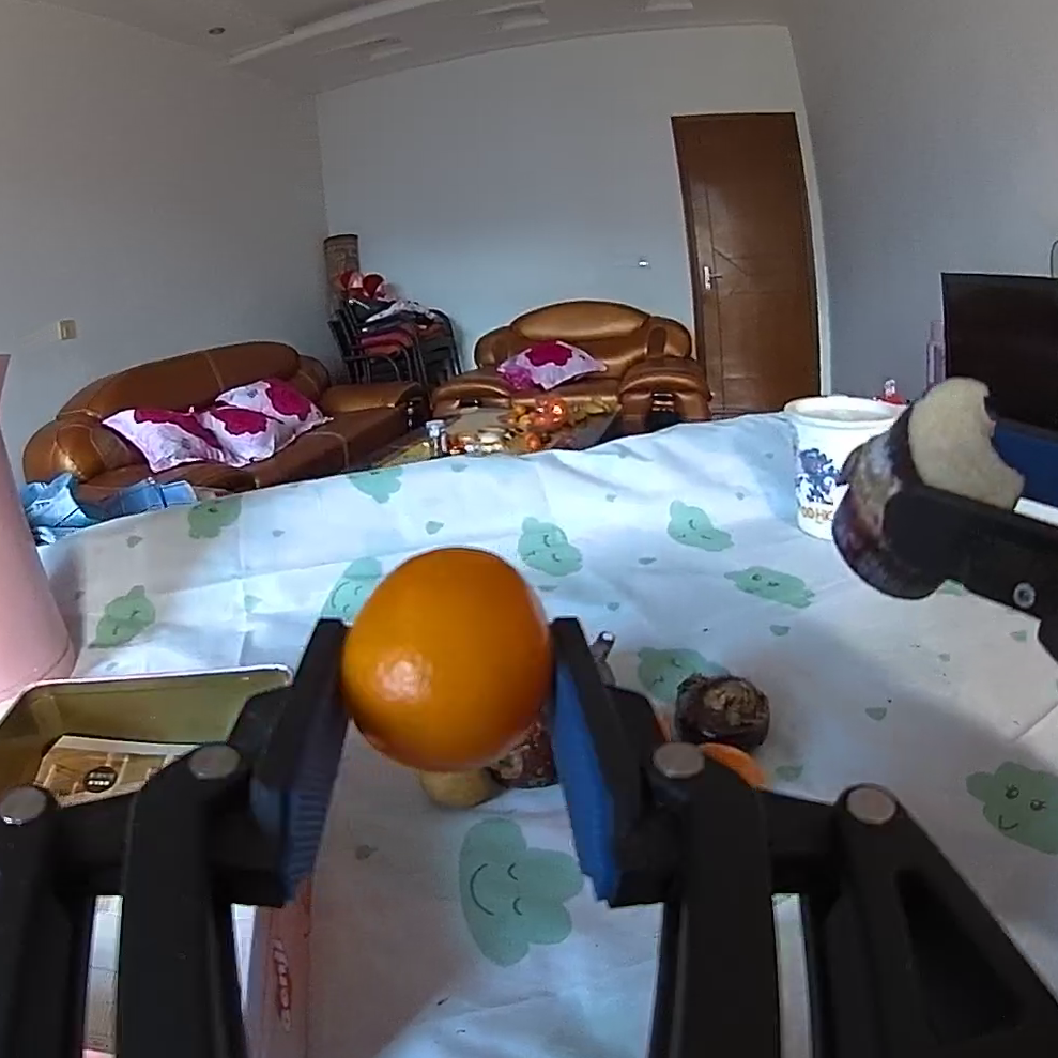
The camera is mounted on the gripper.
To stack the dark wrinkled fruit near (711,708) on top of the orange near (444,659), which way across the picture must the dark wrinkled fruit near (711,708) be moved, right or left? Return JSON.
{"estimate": "left"}
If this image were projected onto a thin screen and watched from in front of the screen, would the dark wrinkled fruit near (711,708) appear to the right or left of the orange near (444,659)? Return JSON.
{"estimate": "right"}
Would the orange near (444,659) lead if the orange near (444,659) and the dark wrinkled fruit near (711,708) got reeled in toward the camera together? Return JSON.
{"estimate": "yes"}
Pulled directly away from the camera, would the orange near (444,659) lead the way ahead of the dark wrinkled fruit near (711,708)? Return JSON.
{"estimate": "no"}
